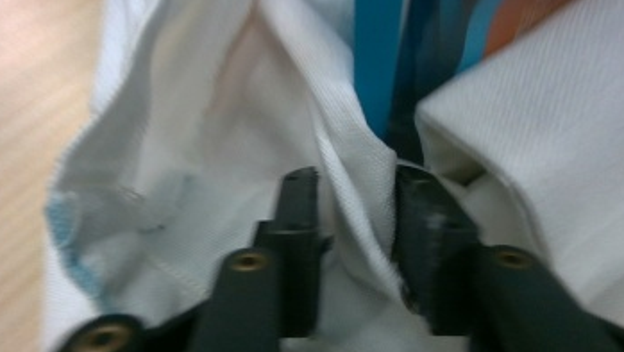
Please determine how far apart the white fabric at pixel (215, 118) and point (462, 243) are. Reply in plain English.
distance from the white fabric at pixel (215, 118) to point (462, 243) is roughly 101 millimeters
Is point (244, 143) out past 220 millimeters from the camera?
no
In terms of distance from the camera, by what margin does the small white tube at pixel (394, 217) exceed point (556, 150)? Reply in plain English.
I can't see the small white tube here.
